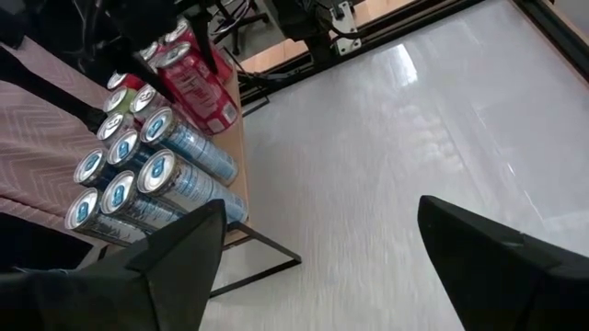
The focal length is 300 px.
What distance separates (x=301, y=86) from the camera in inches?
28.13

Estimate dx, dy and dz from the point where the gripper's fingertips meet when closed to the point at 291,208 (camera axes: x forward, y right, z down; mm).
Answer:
(449, -18, 60)

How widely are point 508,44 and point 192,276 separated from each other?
628mm

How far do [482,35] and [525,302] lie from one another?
618 millimetres

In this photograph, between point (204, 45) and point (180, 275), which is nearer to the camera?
point (180, 275)

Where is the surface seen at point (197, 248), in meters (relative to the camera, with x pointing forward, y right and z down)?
(0.078, -0.026, 0.022)

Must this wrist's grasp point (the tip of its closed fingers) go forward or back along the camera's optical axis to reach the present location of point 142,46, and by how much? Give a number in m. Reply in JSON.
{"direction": "forward", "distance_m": 0.190}

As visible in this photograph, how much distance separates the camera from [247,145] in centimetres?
70.5

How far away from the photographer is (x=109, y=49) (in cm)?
31.6

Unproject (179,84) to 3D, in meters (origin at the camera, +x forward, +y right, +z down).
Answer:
(0.397, -0.155, -0.110)

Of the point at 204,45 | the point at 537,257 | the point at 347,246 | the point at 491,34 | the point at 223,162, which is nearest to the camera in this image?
the point at 537,257

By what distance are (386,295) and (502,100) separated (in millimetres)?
349

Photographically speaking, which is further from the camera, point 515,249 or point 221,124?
point 221,124

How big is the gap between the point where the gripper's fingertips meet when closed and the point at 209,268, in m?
0.04

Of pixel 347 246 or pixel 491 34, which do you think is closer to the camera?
pixel 347 246

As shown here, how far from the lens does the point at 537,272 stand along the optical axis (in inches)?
2.46

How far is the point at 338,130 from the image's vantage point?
594mm

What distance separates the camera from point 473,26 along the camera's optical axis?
0.56m

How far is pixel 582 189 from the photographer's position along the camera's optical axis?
36.2 cm

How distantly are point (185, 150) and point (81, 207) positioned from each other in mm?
140

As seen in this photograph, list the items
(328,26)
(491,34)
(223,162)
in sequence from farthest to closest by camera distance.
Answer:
(328,26)
(491,34)
(223,162)

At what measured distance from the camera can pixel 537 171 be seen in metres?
0.39

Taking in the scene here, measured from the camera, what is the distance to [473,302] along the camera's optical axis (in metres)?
0.08

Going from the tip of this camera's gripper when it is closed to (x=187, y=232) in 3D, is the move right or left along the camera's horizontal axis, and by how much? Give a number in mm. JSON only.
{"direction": "left", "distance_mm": 38}

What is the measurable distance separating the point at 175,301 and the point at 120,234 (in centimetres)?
35.6

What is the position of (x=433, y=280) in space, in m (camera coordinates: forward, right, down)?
(0.391, 0.183, 0.152)

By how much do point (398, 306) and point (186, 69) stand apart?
42.2 cm
